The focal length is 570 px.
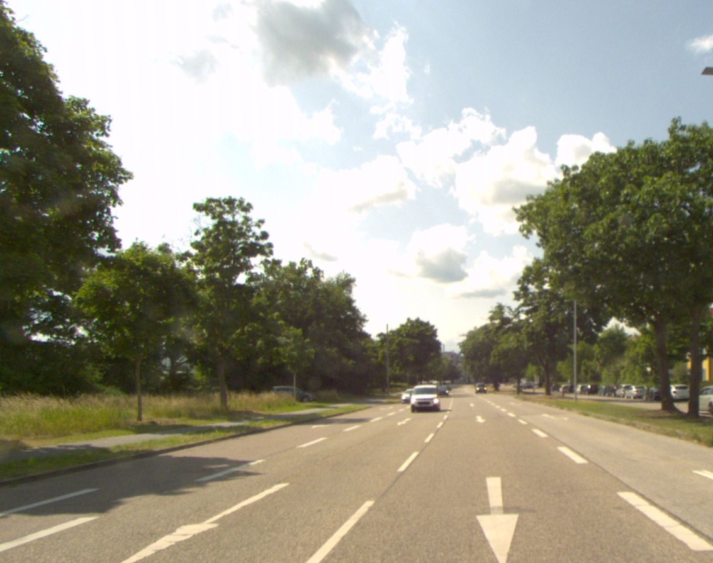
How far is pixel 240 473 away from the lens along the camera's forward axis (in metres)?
12.5

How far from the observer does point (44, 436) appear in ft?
66.1

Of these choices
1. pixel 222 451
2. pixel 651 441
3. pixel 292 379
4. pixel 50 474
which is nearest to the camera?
pixel 50 474

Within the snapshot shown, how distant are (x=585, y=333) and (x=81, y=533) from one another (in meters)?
51.9

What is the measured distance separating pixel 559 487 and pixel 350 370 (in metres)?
68.6

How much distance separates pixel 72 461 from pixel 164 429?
935cm

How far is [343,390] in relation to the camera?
240 feet

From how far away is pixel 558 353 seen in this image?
5081 centimetres

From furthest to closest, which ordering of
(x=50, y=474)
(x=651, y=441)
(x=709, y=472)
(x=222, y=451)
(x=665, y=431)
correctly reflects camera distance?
(x=222, y=451)
(x=665, y=431)
(x=651, y=441)
(x=50, y=474)
(x=709, y=472)

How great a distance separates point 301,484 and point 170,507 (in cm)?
226

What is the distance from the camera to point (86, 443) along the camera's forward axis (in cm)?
1918

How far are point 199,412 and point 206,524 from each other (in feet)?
81.0

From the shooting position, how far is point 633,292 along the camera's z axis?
63.0 ft

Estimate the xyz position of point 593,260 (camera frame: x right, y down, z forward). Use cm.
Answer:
(833, -81, 1918)

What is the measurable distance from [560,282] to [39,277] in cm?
1843

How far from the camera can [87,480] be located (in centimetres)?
1254

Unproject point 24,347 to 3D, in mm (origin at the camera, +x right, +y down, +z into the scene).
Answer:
(-19516, 4460, 39668)

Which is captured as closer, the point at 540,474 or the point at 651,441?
the point at 540,474

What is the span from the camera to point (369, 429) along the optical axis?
22967mm

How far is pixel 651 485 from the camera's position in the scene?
8.00m

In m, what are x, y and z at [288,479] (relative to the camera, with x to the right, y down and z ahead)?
(-1.24, 3.80, 10.99)

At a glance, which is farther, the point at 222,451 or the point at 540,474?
the point at 222,451

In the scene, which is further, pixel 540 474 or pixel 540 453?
pixel 540 453
